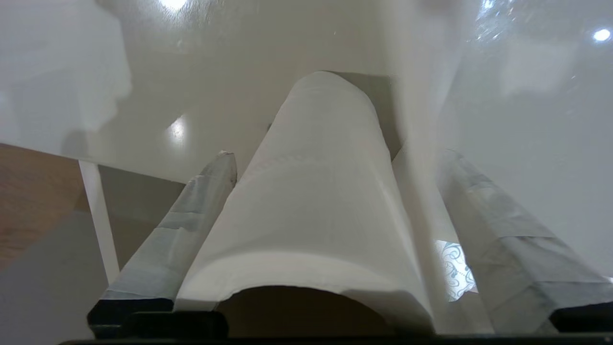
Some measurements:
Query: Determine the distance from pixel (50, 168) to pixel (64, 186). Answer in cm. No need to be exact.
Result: roughly 7 cm
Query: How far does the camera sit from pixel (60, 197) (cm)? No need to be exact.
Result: Depth: 103 cm.
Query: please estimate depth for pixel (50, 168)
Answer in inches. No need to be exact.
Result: It's roughly 38 in from the lens.
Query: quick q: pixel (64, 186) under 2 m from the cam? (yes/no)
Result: yes
